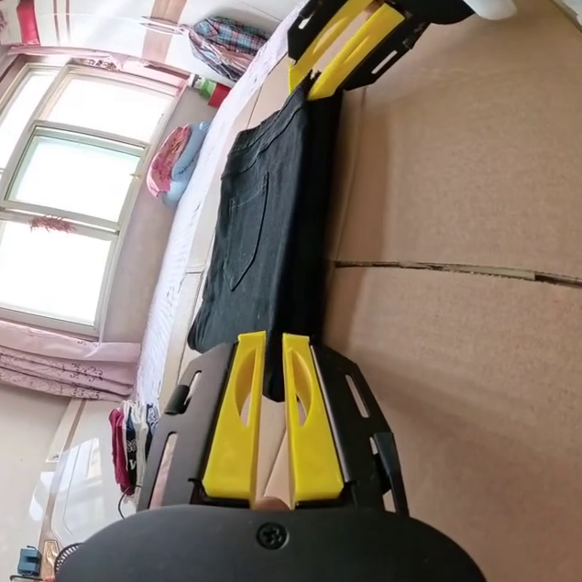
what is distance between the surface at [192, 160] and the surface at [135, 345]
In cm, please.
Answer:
~174.0 cm
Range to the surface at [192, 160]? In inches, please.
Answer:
77.8 in from the camera.
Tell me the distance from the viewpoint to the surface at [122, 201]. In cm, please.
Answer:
Maybe 241.3 cm.
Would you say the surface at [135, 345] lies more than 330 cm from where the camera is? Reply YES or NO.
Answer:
NO
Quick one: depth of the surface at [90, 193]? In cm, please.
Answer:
Looks like 222.1 cm.
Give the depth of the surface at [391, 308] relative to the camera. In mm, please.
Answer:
189 mm from the camera.
